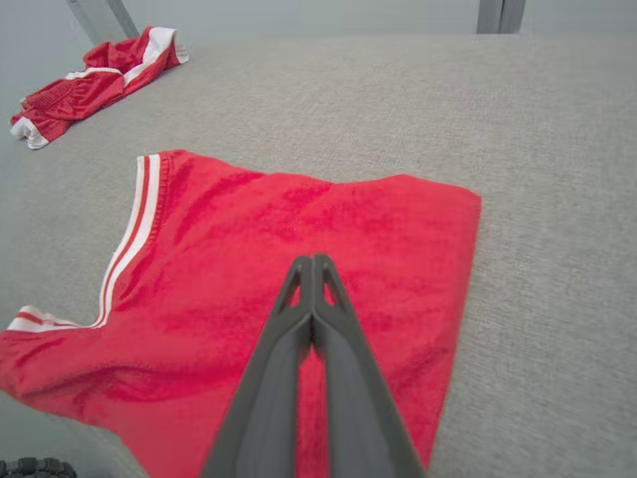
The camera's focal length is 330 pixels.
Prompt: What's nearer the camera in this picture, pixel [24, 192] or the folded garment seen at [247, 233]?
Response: The folded garment seen at [247, 233]

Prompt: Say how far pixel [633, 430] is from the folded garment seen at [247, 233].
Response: 19 cm

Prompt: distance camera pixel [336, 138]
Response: 26 cm

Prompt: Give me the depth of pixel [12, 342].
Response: 16 cm

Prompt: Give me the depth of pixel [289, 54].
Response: 39 cm

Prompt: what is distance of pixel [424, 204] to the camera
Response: 17 cm

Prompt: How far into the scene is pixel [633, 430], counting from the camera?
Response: 13 cm

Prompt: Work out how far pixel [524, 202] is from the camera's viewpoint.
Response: 19 cm

